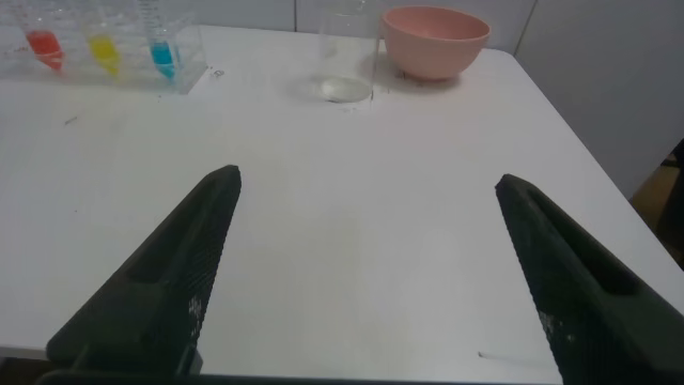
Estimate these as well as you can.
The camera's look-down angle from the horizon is 43 deg.
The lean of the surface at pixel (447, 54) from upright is 19 deg.
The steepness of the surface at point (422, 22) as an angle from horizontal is 61 deg.
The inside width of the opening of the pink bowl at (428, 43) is 5.6 inches.
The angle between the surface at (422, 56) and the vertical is 22 deg.
